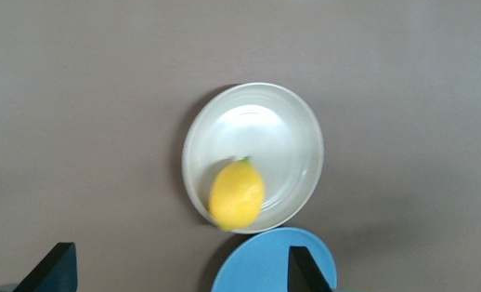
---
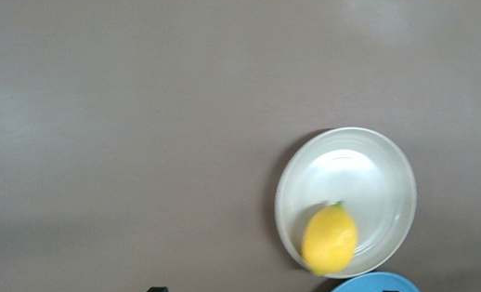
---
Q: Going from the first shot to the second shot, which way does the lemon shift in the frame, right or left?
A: right
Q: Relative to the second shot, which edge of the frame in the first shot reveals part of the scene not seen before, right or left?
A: right
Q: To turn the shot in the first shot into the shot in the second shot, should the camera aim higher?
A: yes
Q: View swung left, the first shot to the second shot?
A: yes
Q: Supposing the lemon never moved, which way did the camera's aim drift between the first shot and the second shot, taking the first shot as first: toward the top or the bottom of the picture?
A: the top
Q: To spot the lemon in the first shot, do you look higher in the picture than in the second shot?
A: yes
